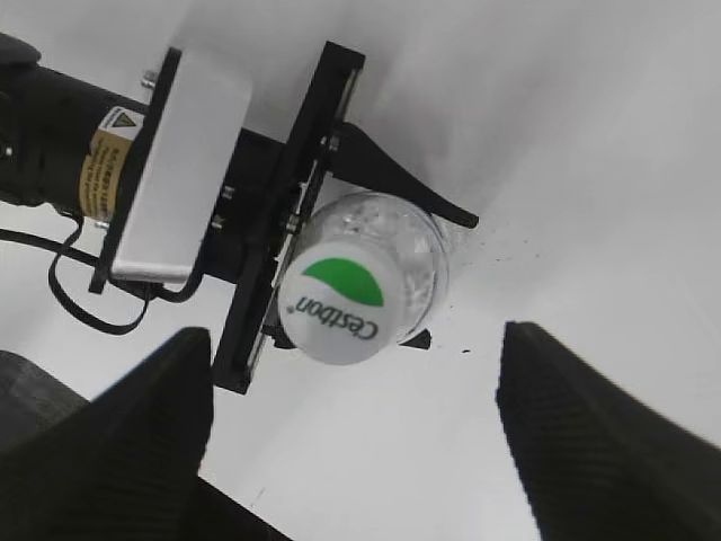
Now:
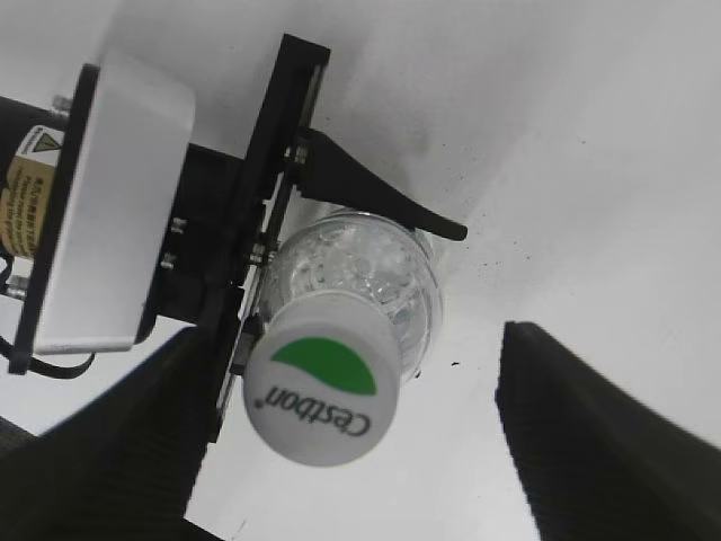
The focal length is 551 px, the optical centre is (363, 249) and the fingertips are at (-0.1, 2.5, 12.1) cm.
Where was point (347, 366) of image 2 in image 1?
[363, 282]
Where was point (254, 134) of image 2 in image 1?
[295, 123]
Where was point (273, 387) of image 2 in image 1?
[302, 297]
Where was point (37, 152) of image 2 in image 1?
[116, 127]
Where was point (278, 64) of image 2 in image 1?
[320, 67]
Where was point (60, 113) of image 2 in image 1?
[148, 84]
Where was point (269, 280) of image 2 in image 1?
[303, 241]
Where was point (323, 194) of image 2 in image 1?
[352, 177]
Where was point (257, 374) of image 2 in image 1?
[290, 287]
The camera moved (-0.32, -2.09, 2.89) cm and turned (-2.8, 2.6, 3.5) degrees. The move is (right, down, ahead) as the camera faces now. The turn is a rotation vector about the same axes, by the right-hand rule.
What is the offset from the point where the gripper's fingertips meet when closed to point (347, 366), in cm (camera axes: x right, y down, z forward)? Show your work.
In image 1: (363, 282)
Lens distortion: small
With the camera's turn undone = (363, 282) rotated by (2.8, -2.6, -3.5) degrees = (339, 256)
Shift in y = 256 - 366 = -110 px
Pixels from centre = 256 - 249 = 7 px
Depth = (focal length × move down - pixels from centre × move ahead) / shift = (551 × (-2.09) - 7 × 2.89) / (-110) = (-1151.59 - 20.23) / (-110) = -1171.82 / (-110) = 10.7 cm
Right of the camera = (x - centre x) × depth / focal length = (347 - 363) × 10.7 / 551 = -0.3 cm
Down from the camera = (y - centre y) × depth / focal length = (366 - 249) × 10.7 / 551 = 2.3 cm
Offset = (right, down, depth) - fingertips = (-0.3, 2.3, 10.7) - (-0.1, 2.5, 12.1) = (-0.2, -0.2, -1.4) cm
Between the fingers? yes
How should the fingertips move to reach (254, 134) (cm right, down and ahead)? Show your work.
In image 1: (295, 123)
Lens distortion: small
With the camera's turn undone = (295, 123) rotated by (2.8, -2.6, -3.5) degrees = (260, 99)
Shift in y = 99 - 134 = -35 px
Pixels from centre = 99 - 249 = -150 px
Depth = (focal length × move down - pixels from centre × move ahead) / shift = (551 × (-2.09) - (-150) × 2.89) / (-35) = (-1151.59 - (-433.5)) / (-35) = -718.09 / (-35) = 20.5 cm
Right of the camera = (x - centre x) × depth / focal length = (254 - 363) × 20.5 / 551 = -4.1 cm
Down from the camera = (y - centre y) × depth / focal length = (134 - 249) × 20.5 / 551 = -4.3 cm
Offset = (right, down, depth) - fingertips = (-4.1, -4.3, 20.5) - (-0.1, 2.5, 12.1) = (-4.0, -6.8, 8.4) cm
Between the fingers? no
